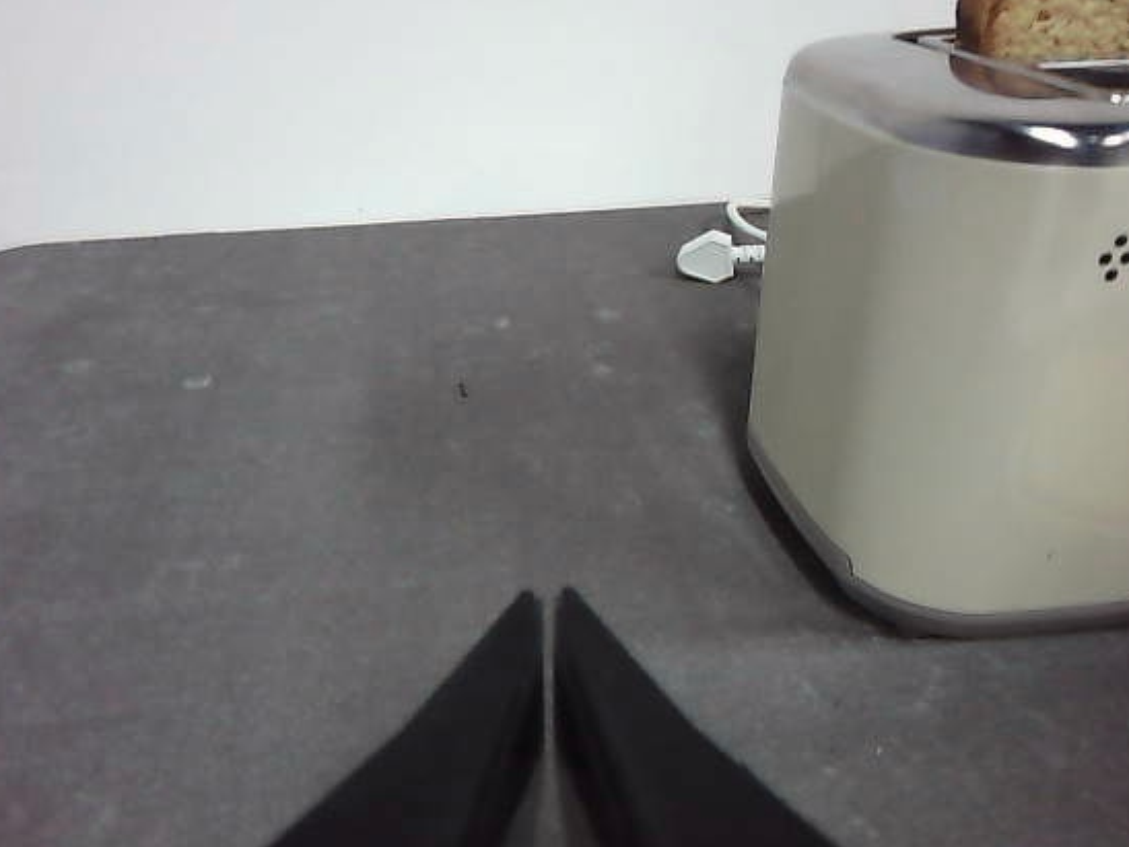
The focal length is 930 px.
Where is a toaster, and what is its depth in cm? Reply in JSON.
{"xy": [971, 404], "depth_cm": 27.6}
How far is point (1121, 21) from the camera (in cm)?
32.5
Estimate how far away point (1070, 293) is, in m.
0.252
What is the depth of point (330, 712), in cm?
30.9
